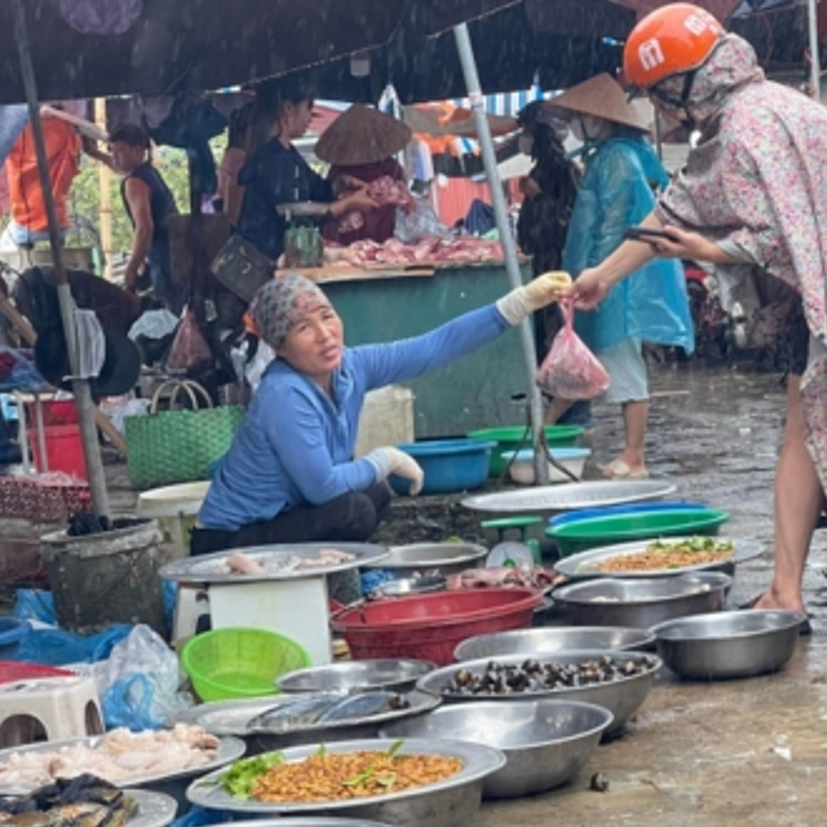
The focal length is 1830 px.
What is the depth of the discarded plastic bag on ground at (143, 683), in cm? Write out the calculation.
Opposite edges: (141, 624), (141, 730)
Physical size ≈ 31.9 cm
Apparent size = 730 - 624 = 106 px
Depth = focal length · physical size / apparent size = 1830 · 31.9 / 106 = 550.7 cm
